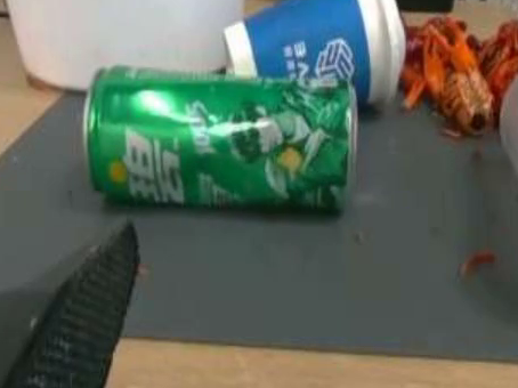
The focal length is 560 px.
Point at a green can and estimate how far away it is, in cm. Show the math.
Pixel: (171, 138)
Opposite edges: (84, 132), (354, 150)
Size in pixels = √((354 - 84)² + (150 - 132)²) = 271 px
Real size ≈ 14.1 cm
Distance = focal length · real size / size in pixels = 560 · 14.1 / 271 = 29.1 cm
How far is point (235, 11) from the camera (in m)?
0.48
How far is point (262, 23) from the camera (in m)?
0.39
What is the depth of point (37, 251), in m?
0.27
